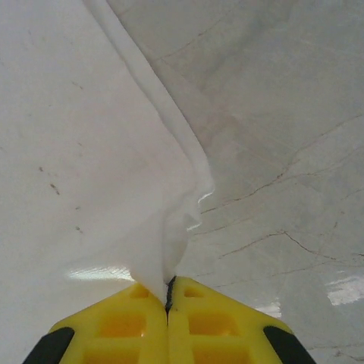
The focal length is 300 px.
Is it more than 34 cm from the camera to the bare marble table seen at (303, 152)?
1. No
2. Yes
1
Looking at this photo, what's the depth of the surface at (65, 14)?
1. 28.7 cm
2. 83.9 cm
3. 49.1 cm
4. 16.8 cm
4
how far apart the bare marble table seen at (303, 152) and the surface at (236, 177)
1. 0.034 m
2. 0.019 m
1
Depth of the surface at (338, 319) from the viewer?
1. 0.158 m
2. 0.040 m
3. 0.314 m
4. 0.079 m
1
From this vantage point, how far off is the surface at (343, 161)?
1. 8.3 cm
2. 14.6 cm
2
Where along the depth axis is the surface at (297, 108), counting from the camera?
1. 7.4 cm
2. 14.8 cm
2
